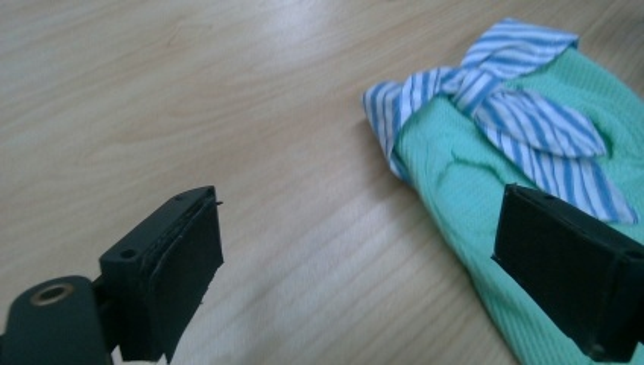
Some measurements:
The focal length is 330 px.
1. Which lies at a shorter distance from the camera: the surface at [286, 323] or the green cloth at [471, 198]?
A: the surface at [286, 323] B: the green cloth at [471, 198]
A
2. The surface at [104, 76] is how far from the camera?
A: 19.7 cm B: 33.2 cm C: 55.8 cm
A
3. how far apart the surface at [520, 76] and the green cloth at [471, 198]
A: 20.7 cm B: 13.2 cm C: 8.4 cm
C
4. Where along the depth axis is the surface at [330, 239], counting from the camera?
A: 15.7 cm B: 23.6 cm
A
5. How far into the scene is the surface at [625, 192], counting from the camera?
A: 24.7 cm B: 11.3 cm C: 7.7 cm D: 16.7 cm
D
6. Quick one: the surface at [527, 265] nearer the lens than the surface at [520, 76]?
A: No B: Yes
B
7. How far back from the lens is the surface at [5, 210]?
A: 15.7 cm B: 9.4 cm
A
